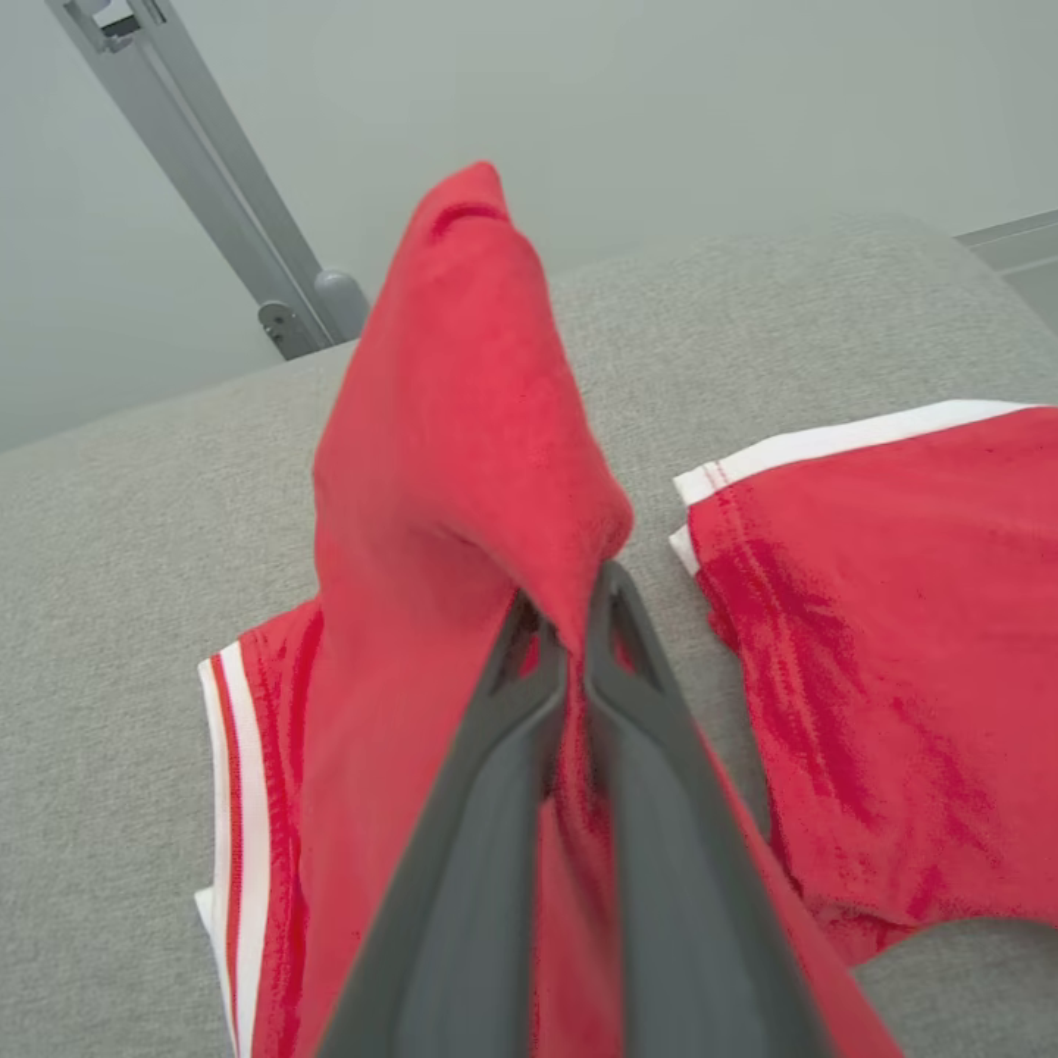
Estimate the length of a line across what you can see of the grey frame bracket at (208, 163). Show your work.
Real size ≈ 7.5 cm
Endpoints: (175, 186), (247, 138)
Apparent size = sqrt((247 - 175)^2 + (186 - 138)^2) = 87 px
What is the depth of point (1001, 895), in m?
0.175
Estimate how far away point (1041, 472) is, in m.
0.228
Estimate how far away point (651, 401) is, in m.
0.333
